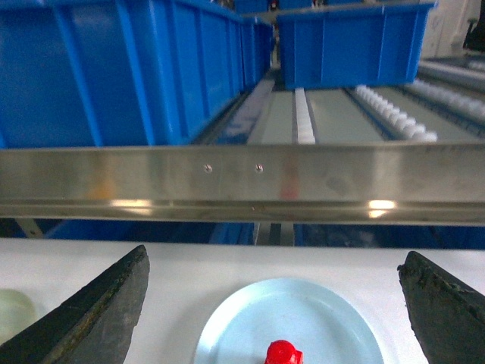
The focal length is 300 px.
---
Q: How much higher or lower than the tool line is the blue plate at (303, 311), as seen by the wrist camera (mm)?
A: down 231
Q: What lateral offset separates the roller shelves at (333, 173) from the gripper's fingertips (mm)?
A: right 83
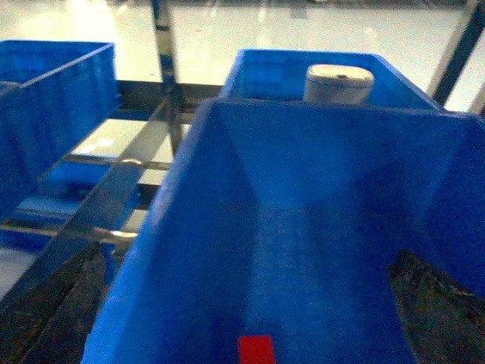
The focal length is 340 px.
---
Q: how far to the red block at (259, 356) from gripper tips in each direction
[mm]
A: right 29, then down 224, then forward 111
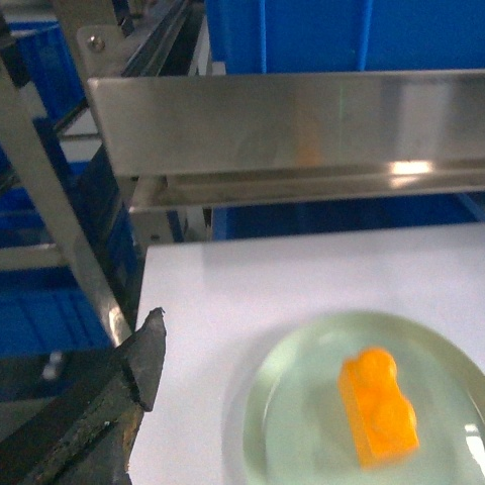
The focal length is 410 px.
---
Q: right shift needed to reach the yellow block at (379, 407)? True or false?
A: True.
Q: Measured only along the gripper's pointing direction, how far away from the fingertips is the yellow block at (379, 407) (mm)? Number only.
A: 87
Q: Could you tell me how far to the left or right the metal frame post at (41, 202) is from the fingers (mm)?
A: left 281
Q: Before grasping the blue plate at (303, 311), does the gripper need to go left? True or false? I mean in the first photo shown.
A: False.
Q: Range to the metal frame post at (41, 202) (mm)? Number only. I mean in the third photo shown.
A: 439
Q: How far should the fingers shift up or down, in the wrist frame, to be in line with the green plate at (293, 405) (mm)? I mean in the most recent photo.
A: down 171
